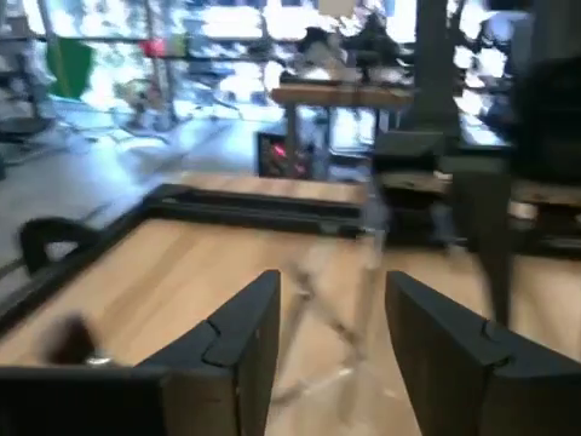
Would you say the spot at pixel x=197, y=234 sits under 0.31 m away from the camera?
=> No
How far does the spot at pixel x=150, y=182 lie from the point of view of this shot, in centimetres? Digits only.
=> 292.0
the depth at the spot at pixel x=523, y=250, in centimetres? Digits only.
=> 46.4
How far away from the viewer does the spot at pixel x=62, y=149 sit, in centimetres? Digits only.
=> 364.0
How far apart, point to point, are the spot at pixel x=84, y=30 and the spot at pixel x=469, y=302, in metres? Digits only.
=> 4.703
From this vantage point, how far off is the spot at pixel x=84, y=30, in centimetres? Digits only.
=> 400.3
